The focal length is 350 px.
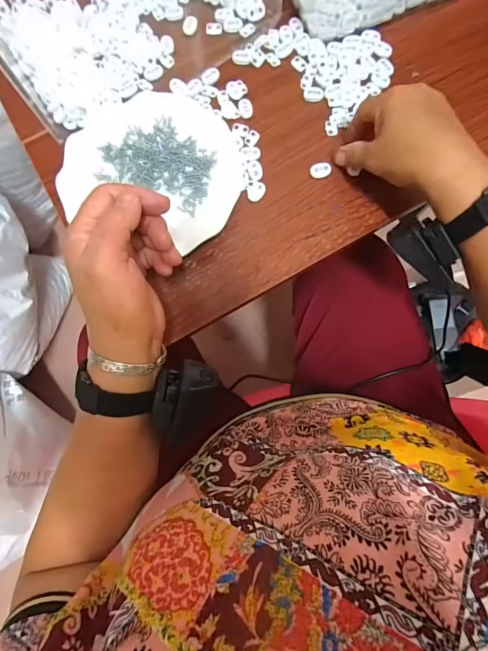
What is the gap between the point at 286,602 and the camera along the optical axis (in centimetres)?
17.4

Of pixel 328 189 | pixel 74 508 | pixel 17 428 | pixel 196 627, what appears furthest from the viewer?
pixel 17 428

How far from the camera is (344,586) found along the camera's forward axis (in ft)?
0.564

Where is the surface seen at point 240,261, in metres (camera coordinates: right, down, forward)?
(-0.004, -0.068, 0.371)

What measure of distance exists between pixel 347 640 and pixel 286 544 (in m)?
0.047

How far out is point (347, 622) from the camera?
160 mm

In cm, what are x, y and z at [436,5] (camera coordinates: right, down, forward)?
(22.5, -37.5, 41.2)

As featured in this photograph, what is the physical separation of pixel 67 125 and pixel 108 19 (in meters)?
0.141

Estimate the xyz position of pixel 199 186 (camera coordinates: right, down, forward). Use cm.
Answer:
(-4.8, -14.8, 37.5)

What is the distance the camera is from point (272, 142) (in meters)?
0.388

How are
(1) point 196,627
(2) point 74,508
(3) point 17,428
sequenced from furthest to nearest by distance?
(3) point 17,428
(2) point 74,508
(1) point 196,627

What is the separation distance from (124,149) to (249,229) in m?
0.162

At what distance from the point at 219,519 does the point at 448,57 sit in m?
0.527

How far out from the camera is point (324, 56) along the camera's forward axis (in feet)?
1.309

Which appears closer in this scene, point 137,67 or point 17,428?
point 137,67

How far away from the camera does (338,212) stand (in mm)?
372

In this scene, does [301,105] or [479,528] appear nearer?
[479,528]

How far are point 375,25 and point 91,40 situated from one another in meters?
0.323

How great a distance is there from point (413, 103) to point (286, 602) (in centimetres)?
35.9

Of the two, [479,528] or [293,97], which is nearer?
[479,528]

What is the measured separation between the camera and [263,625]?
16.7 centimetres

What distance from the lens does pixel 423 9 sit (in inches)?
16.21

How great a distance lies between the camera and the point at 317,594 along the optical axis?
173mm
